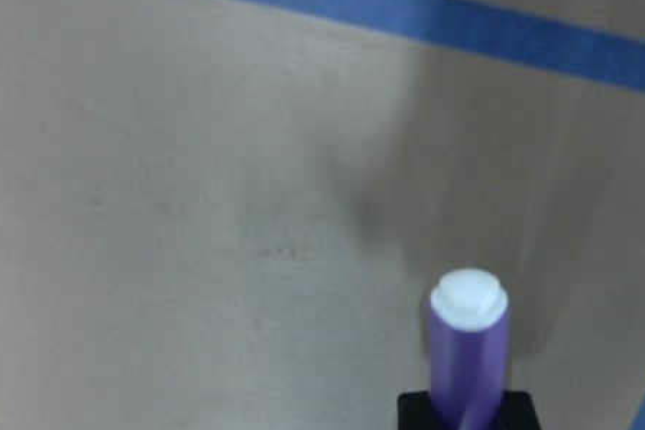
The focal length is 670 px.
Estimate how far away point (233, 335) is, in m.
0.168
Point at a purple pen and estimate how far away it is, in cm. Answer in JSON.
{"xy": [467, 298], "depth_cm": 12.9}
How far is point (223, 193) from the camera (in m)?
0.150
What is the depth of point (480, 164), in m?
0.147
